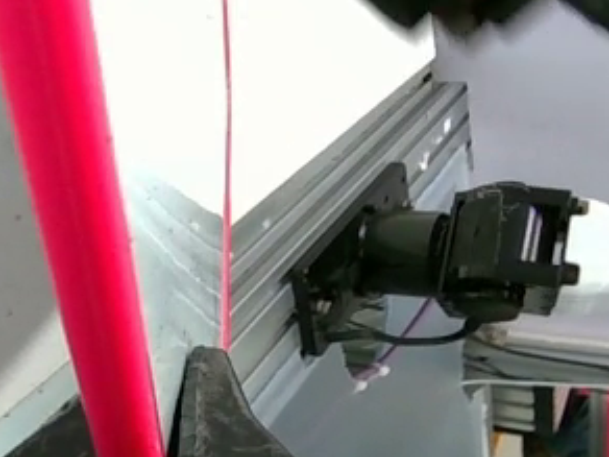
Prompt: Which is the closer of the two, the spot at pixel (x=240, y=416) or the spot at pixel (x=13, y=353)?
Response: Between the spot at pixel (x=240, y=416) and the spot at pixel (x=13, y=353), the lens is nearest to the spot at pixel (x=240, y=416).

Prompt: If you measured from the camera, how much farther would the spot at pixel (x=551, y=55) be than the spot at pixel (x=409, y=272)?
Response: In this image, the spot at pixel (x=551, y=55) is behind the spot at pixel (x=409, y=272) by roughly 219 mm.

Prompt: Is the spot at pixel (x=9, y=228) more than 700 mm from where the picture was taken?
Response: no

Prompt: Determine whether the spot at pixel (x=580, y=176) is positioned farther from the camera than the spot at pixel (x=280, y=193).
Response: yes

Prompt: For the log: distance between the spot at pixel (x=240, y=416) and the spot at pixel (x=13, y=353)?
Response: The 3D distance between the spot at pixel (x=240, y=416) and the spot at pixel (x=13, y=353) comes to 234 mm.

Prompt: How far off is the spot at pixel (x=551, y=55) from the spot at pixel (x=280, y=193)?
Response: The Euclidean distance from the spot at pixel (x=280, y=193) to the spot at pixel (x=551, y=55) measures 401 mm.

